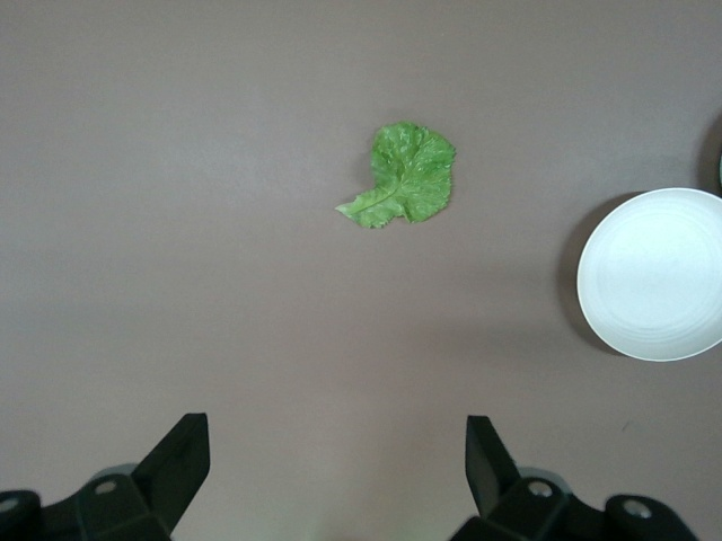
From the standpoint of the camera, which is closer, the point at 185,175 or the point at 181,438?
the point at 181,438

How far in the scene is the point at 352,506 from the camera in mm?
664

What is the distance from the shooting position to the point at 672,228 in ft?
1.846

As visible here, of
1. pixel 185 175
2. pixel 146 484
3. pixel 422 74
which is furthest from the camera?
pixel 185 175

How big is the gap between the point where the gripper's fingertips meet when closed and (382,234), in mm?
452

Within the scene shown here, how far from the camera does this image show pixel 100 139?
60.5cm

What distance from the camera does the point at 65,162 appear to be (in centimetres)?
61.3

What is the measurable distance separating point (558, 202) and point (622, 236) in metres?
0.093

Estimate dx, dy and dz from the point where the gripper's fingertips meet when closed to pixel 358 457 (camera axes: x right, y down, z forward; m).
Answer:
(0.001, 0.209, 0.487)

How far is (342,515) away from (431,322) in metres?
0.333

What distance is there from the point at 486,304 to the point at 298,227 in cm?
28.2

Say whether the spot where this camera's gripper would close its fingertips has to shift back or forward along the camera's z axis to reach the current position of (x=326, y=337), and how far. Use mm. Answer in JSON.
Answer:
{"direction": "forward", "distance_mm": 462}

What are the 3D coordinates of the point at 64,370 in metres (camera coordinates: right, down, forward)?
(-0.458, 0.145, 0.662)

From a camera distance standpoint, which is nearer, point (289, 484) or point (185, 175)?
point (185, 175)

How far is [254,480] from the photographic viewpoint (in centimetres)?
66.8

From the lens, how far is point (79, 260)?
63.4 cm

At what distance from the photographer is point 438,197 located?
0.577 meters

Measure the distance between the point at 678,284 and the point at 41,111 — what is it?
89.9cm

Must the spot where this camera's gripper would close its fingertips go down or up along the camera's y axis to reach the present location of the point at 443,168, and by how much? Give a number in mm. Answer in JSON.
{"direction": "up", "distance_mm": 202}

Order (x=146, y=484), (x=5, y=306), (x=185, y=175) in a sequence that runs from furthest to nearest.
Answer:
(x=5, y=306) > (x=185, y=175) > (x=146, y=484)

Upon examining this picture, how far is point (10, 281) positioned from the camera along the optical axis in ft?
2.120

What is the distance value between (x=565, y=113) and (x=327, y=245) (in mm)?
356

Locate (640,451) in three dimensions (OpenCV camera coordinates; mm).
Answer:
(395, 252, 620)

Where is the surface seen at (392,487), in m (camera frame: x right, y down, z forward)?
(0.041, 0.319, 0.655)

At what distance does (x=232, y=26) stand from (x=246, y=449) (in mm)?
599

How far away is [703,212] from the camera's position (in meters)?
0.551
